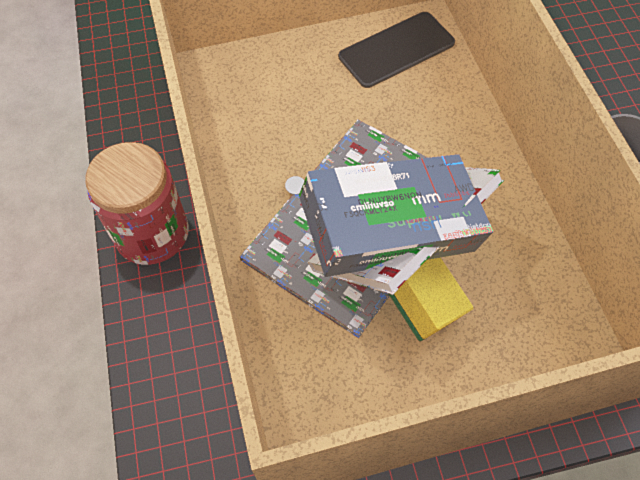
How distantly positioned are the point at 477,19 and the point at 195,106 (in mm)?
375

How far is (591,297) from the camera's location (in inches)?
29.54

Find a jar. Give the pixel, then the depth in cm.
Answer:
[137,202], 67.5 cm

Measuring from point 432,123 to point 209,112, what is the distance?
0.282 m

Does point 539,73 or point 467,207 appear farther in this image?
point 539,73

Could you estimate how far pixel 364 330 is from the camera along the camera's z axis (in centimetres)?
73.5

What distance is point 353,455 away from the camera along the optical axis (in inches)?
22.09

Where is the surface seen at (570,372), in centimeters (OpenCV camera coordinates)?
(19.5, 10.3, 53.9)

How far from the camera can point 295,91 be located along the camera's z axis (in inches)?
35.25

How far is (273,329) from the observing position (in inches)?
29.04

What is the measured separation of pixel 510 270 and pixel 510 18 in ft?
0.941

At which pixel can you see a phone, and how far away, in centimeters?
[396, 49], 91.7 centimeters

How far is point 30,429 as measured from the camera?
152.8 cm

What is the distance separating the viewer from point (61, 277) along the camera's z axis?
5.602ft

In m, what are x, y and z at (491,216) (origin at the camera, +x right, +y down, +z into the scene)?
(0.198, -0.027, 0.801)

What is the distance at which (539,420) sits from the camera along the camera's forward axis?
2.154 ft

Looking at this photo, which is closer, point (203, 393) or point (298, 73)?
point (203, 393)

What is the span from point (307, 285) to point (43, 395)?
106.2cm

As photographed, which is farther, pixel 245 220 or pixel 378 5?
pixel 378 5
